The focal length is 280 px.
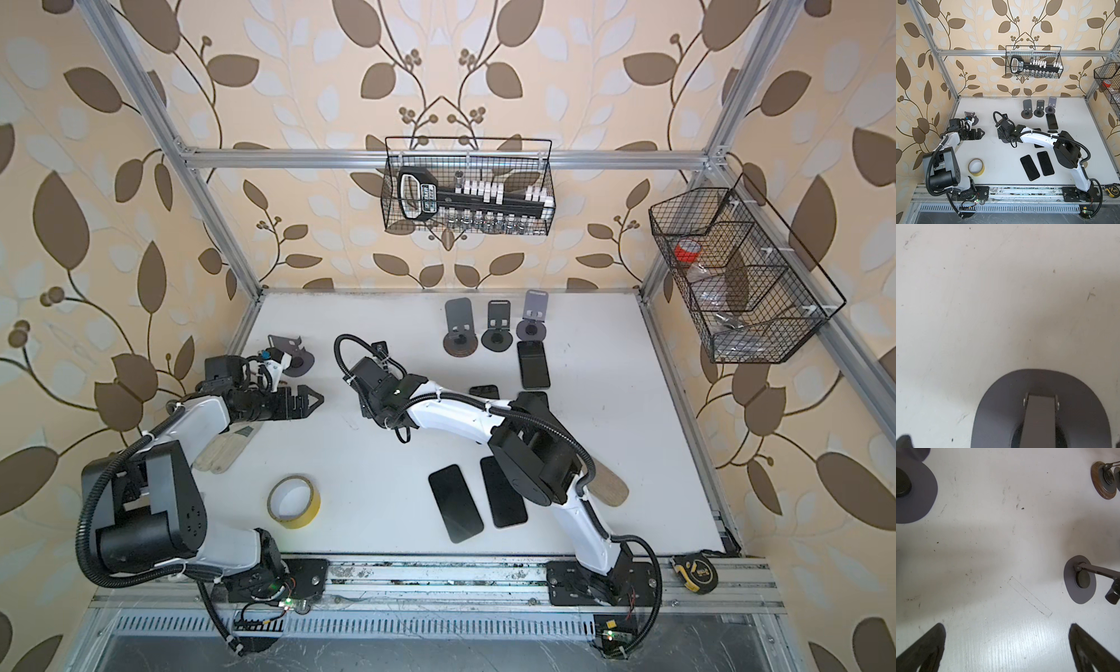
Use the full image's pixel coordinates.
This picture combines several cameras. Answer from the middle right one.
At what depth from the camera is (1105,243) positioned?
182mm

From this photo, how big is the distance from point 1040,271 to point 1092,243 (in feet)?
0.13

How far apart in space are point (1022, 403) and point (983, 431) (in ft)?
0.09

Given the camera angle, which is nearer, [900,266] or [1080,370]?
[1080,370]

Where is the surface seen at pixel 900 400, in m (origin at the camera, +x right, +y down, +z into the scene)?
(-0.068, 0.037, 0.186)

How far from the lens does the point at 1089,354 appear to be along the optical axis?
0.18m

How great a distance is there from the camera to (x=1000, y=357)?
0.596ft

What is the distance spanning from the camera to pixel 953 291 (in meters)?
0.19

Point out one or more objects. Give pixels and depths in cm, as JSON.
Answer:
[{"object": "phone stand", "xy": [1038, 428], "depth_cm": 15.0}]

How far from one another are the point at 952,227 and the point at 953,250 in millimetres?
17

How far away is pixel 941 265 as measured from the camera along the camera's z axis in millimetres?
193

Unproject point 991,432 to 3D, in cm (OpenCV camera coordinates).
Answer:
(-0.9, 5.3, 17.6)

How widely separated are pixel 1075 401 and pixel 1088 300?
0.06m

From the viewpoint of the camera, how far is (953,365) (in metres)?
0.18

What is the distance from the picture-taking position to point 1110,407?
17.1 cm

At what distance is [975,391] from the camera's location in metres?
0.18
